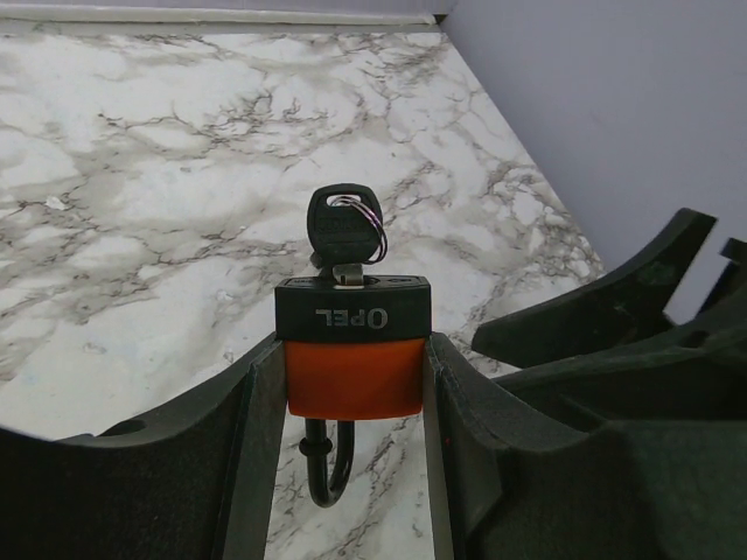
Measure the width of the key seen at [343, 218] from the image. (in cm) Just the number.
2.2
